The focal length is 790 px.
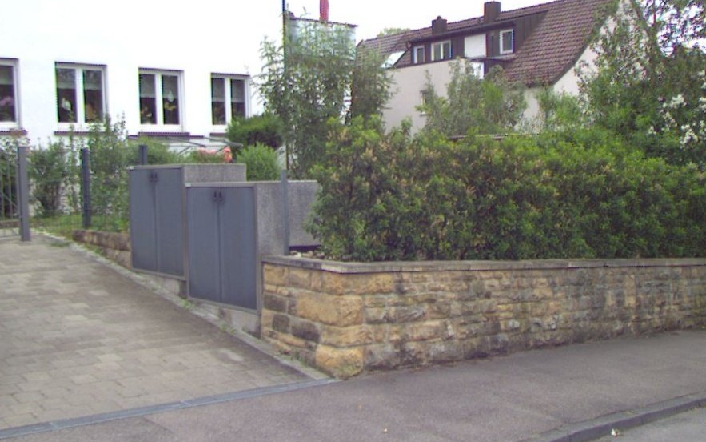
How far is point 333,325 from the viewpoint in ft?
22.6

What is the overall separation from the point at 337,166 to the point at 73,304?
10.2 feet

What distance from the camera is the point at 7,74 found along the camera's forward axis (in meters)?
15.9

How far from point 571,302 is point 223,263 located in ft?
12.9

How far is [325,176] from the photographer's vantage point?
7.28 m

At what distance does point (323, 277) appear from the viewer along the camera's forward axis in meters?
7.01

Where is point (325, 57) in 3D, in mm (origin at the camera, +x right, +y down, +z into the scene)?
(-335, -1887, 9513)

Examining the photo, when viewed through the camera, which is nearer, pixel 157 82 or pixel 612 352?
pixel 612 352

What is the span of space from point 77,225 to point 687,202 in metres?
8.81

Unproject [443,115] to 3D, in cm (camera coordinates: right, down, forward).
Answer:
(237, -266, 2097)

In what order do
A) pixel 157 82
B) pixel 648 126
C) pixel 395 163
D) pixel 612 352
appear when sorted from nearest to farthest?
pixel 395 163 → pixel 612 352 → pixel 648 126 → pixel 157 82

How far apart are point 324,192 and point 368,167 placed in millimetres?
717

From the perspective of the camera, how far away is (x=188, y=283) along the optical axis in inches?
343

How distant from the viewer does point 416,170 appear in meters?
7.95

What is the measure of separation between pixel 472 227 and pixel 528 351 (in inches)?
54.0

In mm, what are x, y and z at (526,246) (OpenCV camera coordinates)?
(1893, 267, 8763)

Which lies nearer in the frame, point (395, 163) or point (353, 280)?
point (353, 280)

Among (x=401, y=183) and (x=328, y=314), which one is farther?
(x=401, y=183)

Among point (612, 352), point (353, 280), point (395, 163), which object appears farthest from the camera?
point (612, 352)

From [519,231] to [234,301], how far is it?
3.09 metres

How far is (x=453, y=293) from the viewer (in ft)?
25.2

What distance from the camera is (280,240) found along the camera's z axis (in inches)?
308

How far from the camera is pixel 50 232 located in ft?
37.9
